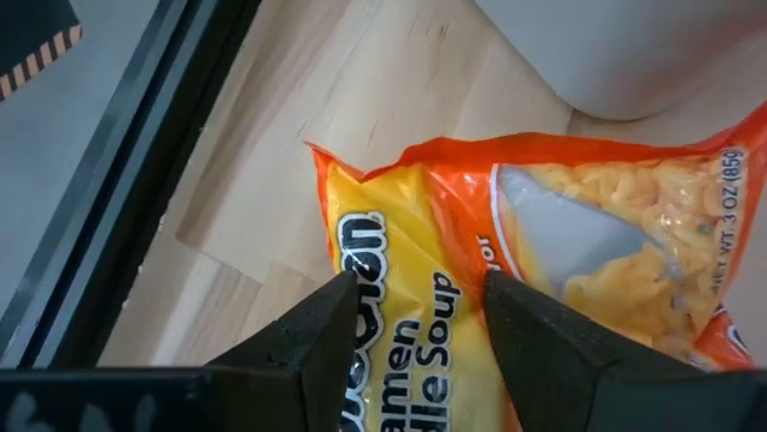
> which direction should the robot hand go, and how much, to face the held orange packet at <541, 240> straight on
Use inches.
Right: 1.2 in, then up: 0.6 in.
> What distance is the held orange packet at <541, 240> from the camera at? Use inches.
About 4.0 in.
